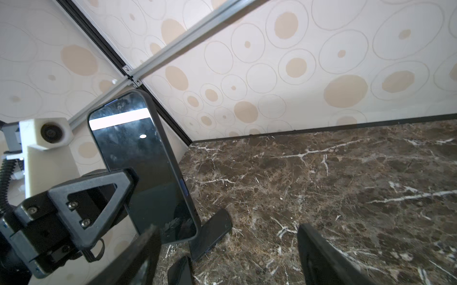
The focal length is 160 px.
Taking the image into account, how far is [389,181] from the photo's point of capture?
0.364 m

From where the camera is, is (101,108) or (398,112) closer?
(101,108)

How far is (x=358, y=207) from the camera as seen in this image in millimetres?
362

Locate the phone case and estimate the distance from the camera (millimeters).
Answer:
(174, 168), 161 millimeters

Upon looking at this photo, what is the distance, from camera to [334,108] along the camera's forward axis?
521 mm

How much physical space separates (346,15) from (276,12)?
0.154m

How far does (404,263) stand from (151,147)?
1.457 ft

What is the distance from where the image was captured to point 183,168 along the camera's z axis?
31.69 inches

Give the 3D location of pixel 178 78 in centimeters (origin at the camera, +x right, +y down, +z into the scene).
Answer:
(-21.1, -24.8, 67.7)

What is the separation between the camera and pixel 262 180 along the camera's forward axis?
0.533 metres

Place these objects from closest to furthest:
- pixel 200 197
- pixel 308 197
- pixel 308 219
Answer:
1. pixel 308 219
2. pixel 308 197
3. pixel 200 197

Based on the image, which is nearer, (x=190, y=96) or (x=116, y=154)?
(x=116, y=154)

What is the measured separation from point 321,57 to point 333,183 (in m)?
0.317

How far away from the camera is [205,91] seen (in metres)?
0.671

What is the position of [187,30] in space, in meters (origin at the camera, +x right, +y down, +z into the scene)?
(-0.121, -0.314, 0.483)

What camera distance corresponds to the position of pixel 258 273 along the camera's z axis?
377mm

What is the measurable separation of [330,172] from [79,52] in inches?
37.60

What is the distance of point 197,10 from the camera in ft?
1.514
